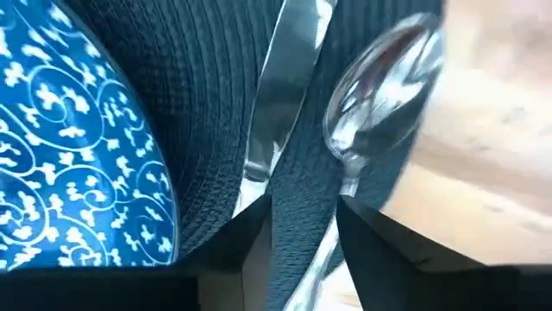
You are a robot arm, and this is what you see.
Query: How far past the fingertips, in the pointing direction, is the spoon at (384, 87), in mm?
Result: Approx. 16 millimeters.
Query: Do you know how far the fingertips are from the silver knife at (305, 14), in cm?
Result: Approx. 7.1 centimeters.
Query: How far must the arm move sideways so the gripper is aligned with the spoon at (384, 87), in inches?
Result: 1.2 inches to the right.
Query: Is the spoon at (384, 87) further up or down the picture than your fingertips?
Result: In the picture, the spoon at (384, 87) appears further up.
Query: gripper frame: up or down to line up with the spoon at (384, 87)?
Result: Move the gripper up.
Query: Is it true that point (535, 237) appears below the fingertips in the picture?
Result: Yes.
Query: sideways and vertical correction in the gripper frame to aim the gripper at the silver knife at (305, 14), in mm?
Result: 1 millimeter to the left; 69 millimeters up.
